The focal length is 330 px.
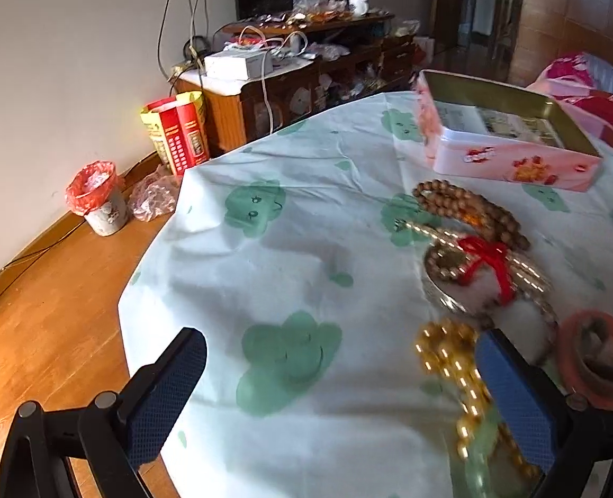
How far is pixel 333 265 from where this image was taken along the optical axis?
0.203 m

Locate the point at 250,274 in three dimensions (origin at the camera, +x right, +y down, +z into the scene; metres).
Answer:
(-0.034, 0.016, 0.196)

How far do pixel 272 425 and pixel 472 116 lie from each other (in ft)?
1.286

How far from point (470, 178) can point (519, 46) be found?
10.122 feet

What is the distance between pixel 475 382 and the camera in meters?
0.135

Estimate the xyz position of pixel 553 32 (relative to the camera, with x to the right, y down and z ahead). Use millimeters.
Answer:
(2093, -1893, 1720)

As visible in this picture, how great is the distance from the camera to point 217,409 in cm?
14.0

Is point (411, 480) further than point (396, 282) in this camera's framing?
No

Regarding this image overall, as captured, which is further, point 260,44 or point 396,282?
point 260,44

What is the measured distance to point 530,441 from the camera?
0.058 meters

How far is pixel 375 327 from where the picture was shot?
173mm

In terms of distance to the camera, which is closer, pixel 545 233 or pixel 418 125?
pixel 545 233

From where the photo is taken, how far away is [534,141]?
313mm

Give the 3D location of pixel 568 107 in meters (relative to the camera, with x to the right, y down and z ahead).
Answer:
(0.574, -0.315, 0.497)

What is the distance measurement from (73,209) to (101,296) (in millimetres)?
345

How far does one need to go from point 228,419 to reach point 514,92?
1.507 ft

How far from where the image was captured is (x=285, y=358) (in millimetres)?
157

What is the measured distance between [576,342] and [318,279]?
169 millimetres

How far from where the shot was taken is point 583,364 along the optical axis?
0.129 m

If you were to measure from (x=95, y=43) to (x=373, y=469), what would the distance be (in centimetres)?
144.5

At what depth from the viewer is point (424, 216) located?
0.238m

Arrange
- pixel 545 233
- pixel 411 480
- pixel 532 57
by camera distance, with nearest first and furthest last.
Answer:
1. pixel 411 480
2. pixel 545 233
3. pixel 532 57

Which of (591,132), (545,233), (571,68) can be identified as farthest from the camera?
(571,68)
